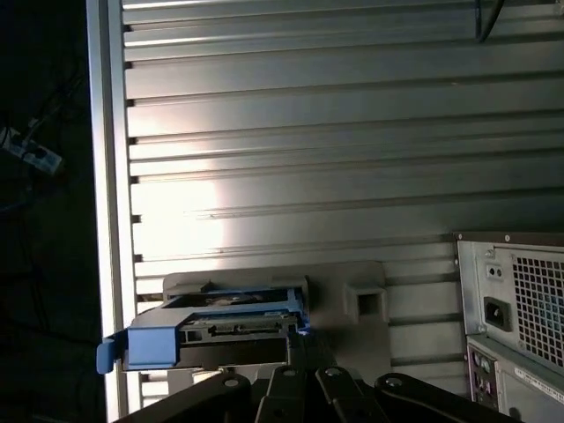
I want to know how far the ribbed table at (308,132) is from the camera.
35.4 cm.

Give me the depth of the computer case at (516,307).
27.9 cm.

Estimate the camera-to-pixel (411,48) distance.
35.6 cm.

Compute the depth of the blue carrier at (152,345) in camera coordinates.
18.9 cm.

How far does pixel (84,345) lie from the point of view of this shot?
114.2 cm.

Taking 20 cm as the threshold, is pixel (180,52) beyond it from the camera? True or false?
True.

